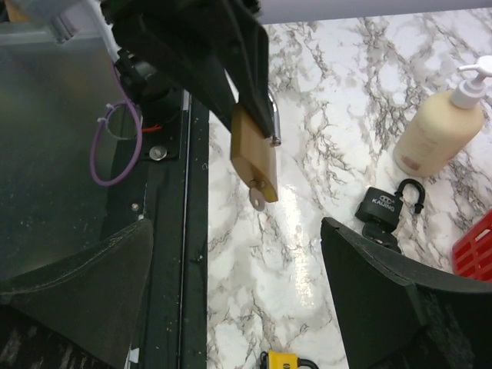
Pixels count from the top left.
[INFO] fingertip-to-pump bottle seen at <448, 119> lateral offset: right: 25.9 cm
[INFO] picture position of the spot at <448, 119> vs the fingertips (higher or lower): higher
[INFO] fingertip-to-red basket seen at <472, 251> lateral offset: right: 27.2 cm
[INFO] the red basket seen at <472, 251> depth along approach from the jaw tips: 8.5 cm
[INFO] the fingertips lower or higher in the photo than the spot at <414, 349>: higher
